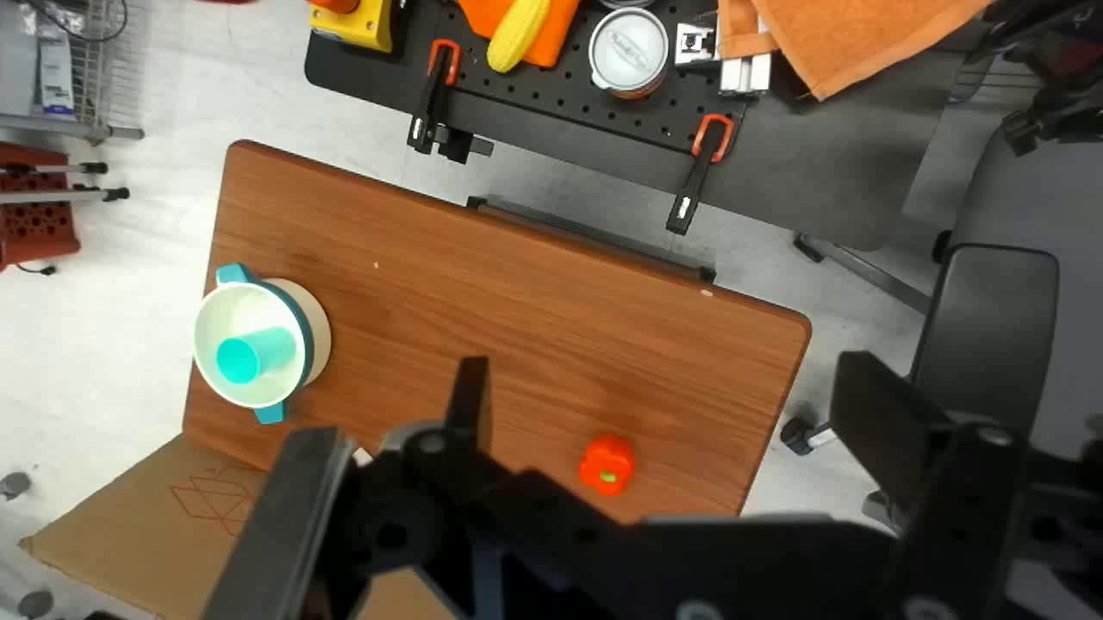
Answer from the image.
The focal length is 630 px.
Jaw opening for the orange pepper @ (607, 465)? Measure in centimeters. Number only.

5.0

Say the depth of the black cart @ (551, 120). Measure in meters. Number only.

0.613

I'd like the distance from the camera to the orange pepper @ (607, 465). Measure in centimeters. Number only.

57.1

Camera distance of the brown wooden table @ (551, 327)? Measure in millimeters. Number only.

605

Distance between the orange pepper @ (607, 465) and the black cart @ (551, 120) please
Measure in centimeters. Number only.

33.1

